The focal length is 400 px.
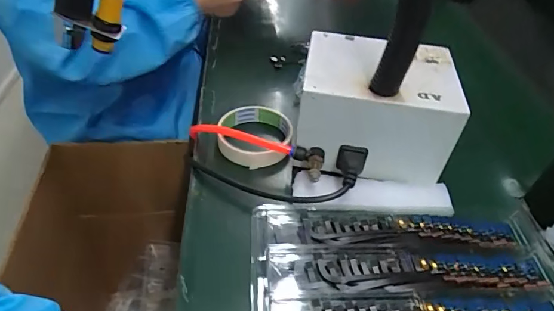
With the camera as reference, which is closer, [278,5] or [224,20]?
[224,20]

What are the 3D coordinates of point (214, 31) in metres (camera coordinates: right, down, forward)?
(-0.109, -0.215, 0.686)

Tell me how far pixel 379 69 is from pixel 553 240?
0.222 m

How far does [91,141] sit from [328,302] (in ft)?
1.788

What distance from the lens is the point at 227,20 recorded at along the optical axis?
0.681 m

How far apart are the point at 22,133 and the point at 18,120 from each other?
5.6 centimetres

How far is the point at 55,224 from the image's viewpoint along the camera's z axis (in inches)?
32.52

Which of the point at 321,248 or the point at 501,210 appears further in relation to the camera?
the point at 501,210

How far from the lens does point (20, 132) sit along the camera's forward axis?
4.120ft

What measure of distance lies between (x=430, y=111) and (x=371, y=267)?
0.147 meters

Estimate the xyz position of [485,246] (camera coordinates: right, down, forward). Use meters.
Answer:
(0.189, 0.083, 0.361)

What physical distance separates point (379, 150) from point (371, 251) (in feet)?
0.347

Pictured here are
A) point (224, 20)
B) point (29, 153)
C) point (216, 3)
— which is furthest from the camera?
point (29, 153)

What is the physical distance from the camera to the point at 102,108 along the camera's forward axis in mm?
700

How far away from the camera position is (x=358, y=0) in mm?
805

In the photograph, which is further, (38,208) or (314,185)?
(38,208)

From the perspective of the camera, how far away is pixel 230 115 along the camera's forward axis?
0.487 metres

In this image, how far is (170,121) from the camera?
751 mm

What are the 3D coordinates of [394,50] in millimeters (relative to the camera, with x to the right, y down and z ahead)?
(99, -89, 336)

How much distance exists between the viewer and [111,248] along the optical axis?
0.874 metres

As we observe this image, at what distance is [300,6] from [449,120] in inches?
20.19

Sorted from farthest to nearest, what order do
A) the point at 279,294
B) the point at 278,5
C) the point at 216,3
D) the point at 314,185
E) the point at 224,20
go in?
the point at 278,5
the point at 224,20
the point at 216,3
the point at 314,185
the point at 279,294

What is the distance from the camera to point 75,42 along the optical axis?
323mm
